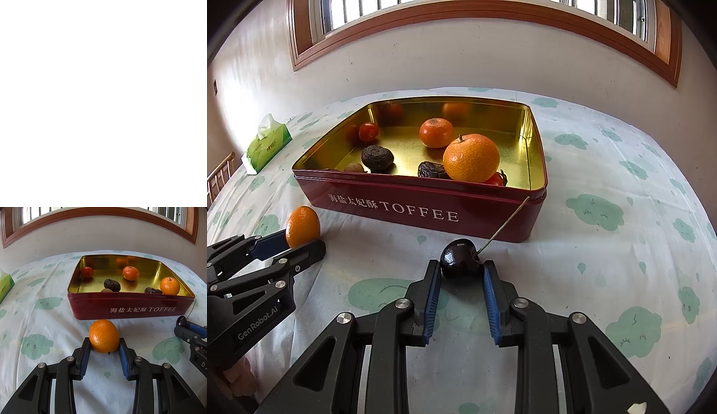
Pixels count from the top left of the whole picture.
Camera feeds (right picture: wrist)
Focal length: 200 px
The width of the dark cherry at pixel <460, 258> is 2 cm.
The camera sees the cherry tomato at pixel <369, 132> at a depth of 24 cm.
